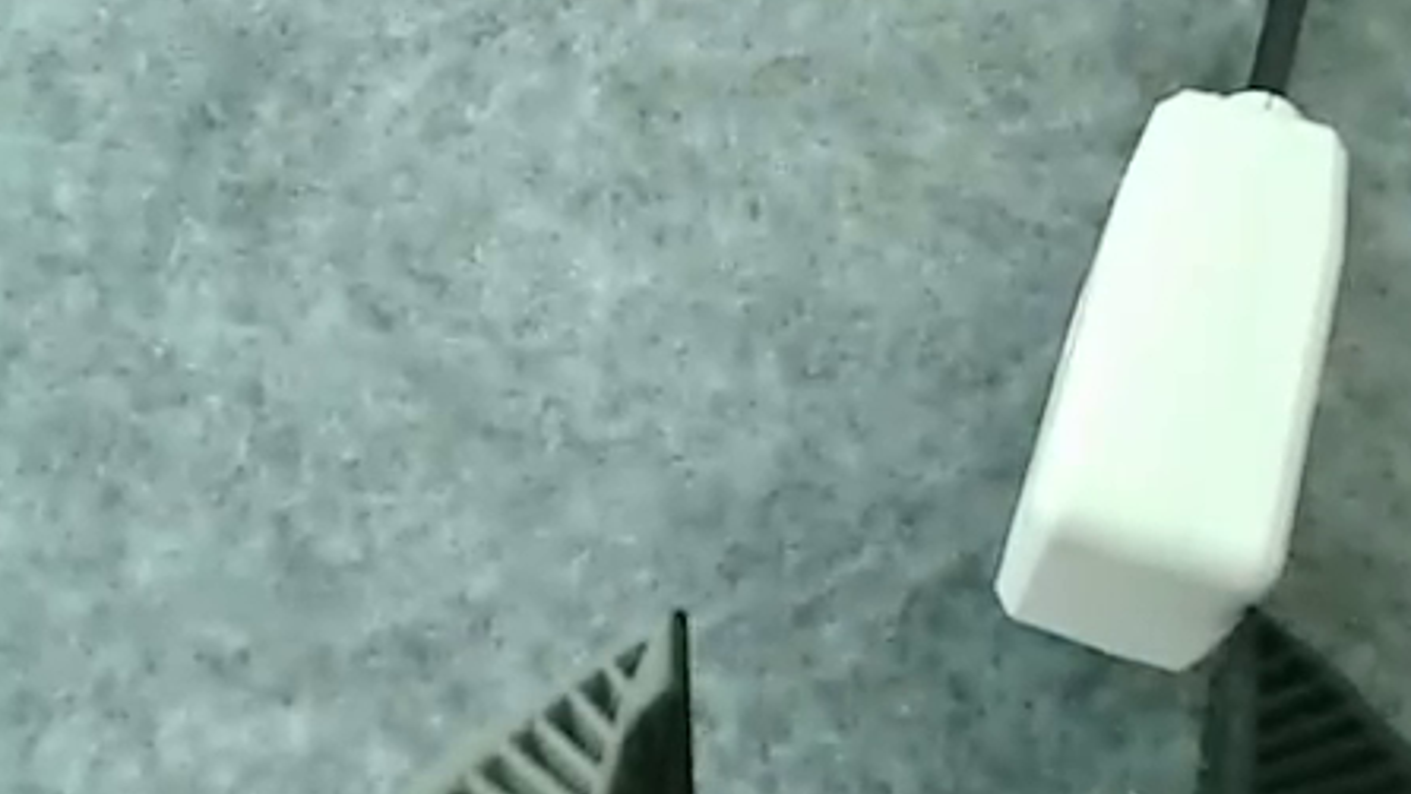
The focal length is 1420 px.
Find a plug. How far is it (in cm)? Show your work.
Location: (1149, 533)
Endpoints: (1066, 339), (1310, 407)
Size in the image = √((1310 - 1066)² + (407 - 339)²) = 253 px
True size ≈ 2.2 cm
Depth = focal length × true size / size in the image = 1420 × 2.2 / 253 = 12.3 cm
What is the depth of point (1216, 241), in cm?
13.1
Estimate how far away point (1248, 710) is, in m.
0.11
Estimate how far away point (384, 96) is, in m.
0.16
